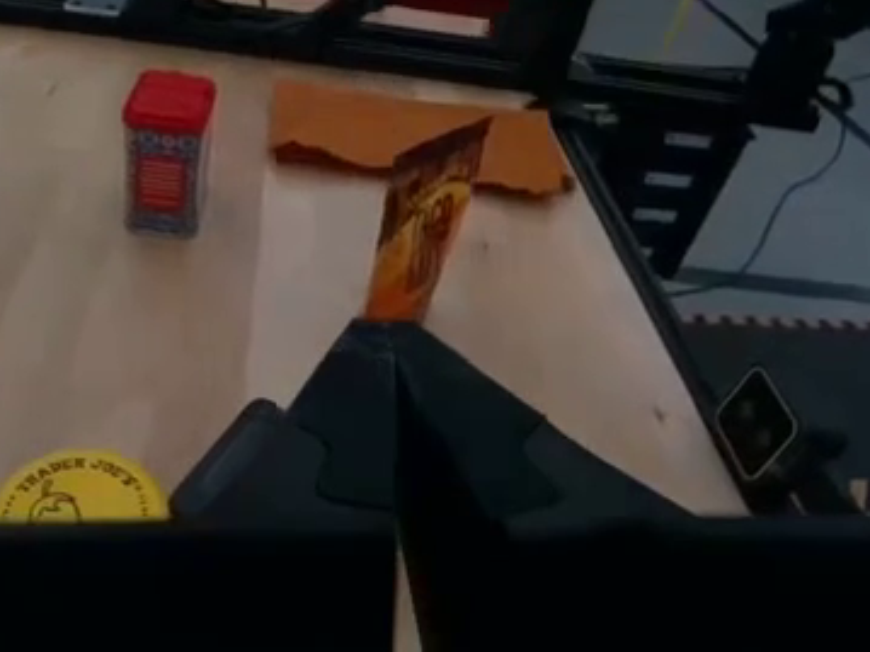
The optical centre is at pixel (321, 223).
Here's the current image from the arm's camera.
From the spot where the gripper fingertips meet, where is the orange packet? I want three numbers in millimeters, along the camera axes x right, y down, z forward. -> (46, -47, 269)
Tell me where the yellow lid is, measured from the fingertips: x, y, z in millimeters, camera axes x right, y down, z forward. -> (-76, 52, 102)
